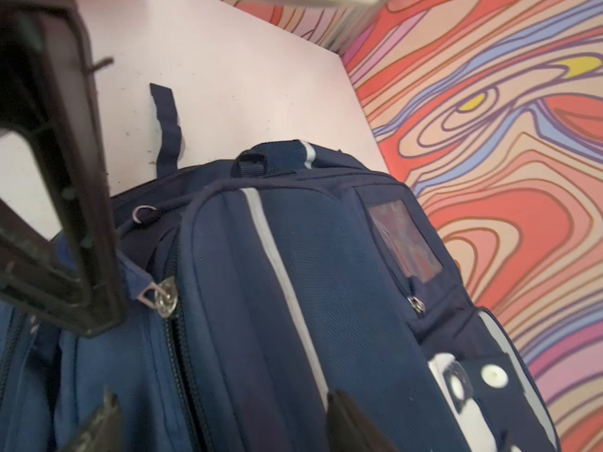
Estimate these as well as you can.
### From the camera, how far is the surface at (405, 410)?
Close to 175 mm.

### how far away is the surface at (433, 439) from the camera in this shot
Somewhere near 176 mm.

### As seen in the photo, which lies farther from the camera: the surface at (555, 292) or the surface at (309, 300)?
That's the surface at (555, 292).

### Relative to the camera, is the surface at (153, 412) farther off than the surface at (261, 84)?
nope

### Is the surface at (561, 412) less than 1000 mm out from the lens?
yep

